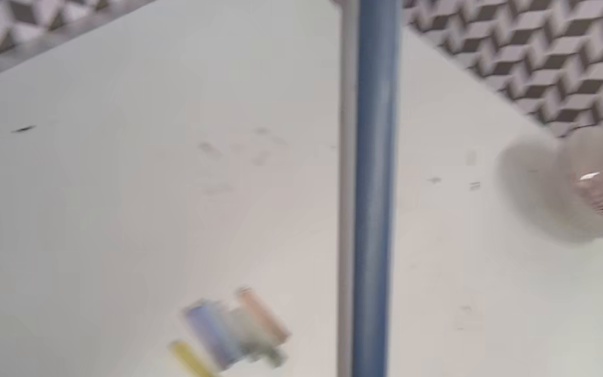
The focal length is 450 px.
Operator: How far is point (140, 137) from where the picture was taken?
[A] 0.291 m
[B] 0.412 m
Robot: B
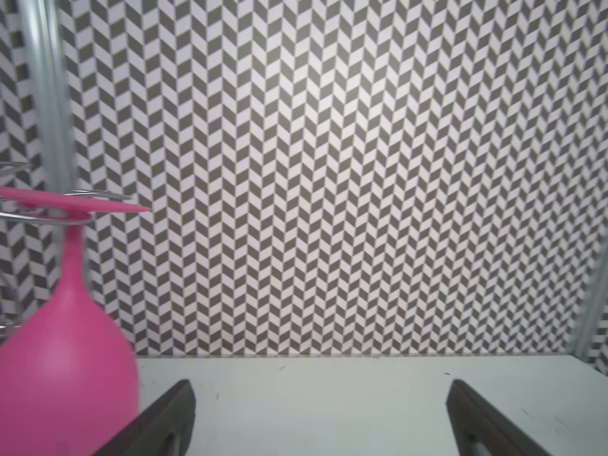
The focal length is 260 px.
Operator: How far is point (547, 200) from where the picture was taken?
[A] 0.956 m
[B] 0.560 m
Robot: B
